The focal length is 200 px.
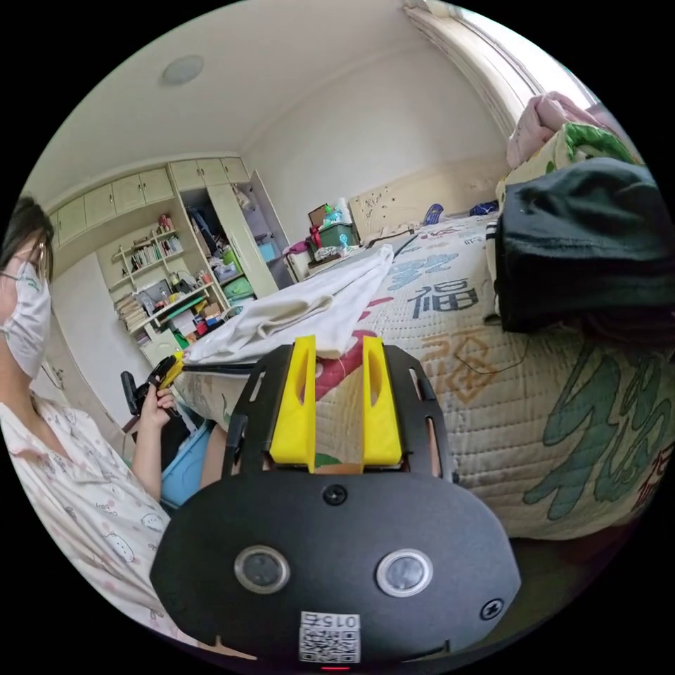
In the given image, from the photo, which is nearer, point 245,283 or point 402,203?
point 402,203

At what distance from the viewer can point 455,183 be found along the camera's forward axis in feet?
6.050

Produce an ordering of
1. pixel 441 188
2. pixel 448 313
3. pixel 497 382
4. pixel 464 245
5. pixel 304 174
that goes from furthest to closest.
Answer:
pixel 304 174 → pixel 441 188 → pixel 464 245 → pixel 448 313 → pixel 497 382

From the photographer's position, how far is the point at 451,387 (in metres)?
0.136

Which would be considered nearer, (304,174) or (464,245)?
(464,245)

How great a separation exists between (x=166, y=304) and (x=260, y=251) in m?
1.999

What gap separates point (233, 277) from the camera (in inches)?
121.78

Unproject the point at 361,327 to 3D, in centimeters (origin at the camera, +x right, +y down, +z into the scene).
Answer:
(3.5, -2.4, 27.0)

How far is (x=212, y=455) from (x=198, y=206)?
4.156 meters

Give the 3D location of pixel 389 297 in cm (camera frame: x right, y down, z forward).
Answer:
(9.8, -8.5, 34.4)

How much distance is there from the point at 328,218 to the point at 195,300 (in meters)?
2.432

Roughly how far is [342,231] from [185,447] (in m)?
3.064

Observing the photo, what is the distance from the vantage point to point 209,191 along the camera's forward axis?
251.8 cm

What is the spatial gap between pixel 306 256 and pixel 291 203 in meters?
1.206

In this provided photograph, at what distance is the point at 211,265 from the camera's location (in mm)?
2863

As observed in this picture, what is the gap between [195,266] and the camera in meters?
2.807

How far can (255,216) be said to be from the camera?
348.7 cm

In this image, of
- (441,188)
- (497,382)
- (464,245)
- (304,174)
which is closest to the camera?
(497,382)

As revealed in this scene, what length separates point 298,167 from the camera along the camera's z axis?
269.9 cm

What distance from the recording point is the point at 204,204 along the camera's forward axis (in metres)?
2.702

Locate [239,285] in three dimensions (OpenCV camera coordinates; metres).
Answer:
(-1.673, -1.030, 3.189)

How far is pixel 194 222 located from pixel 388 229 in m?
3.157

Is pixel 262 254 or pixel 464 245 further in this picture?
pixel 262 254
